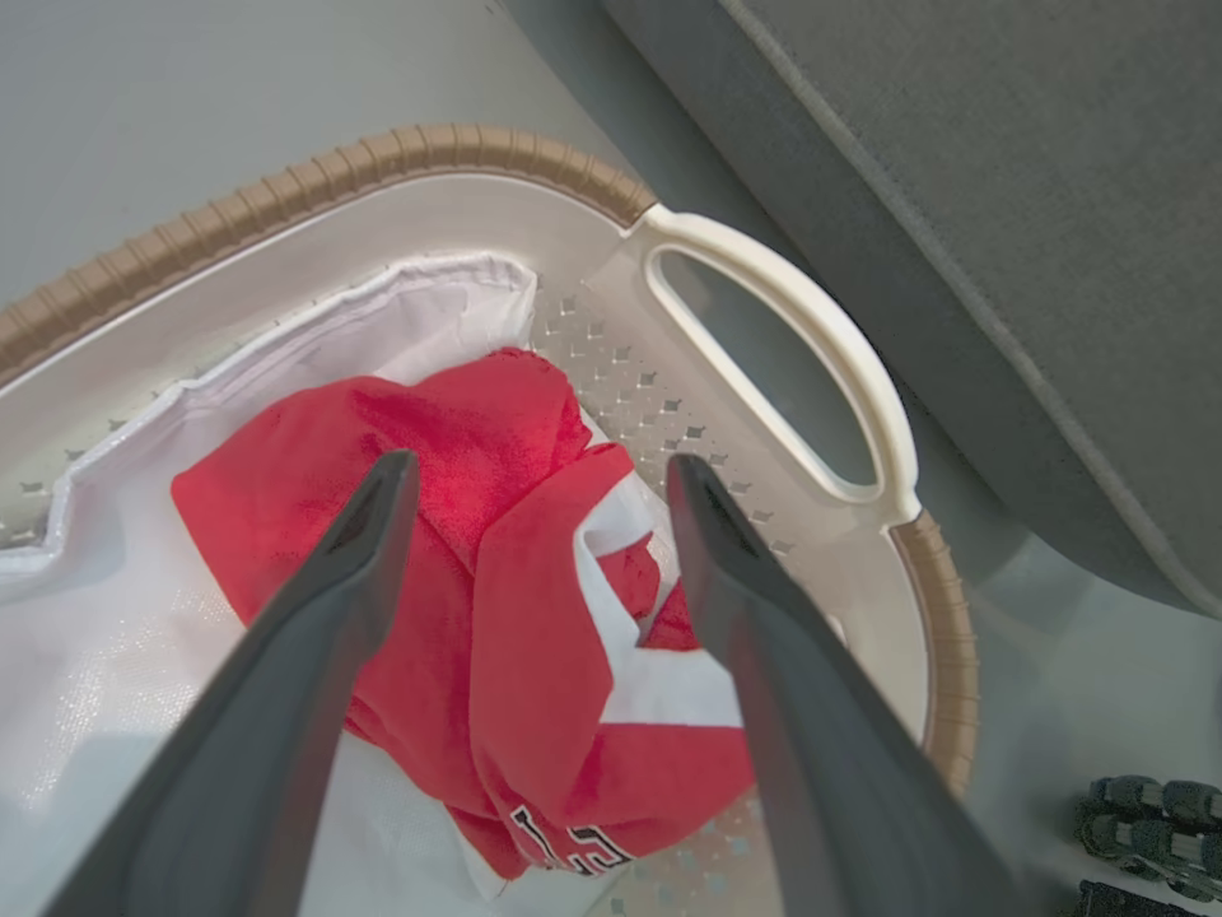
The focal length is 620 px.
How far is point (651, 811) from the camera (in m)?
0.155
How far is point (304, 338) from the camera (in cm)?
20.9
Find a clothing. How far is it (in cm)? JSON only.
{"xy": [481, 715], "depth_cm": 15.5}
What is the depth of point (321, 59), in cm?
35.2
